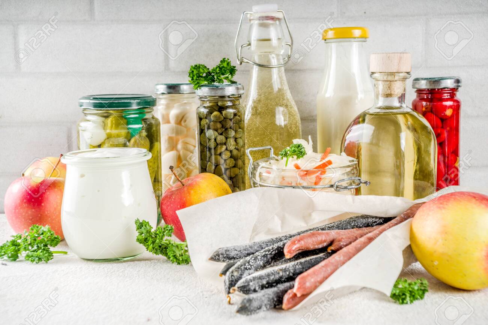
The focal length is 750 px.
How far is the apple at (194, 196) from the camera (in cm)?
57.7
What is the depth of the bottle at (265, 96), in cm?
73.5
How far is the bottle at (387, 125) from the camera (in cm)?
62.6
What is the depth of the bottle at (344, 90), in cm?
73.9
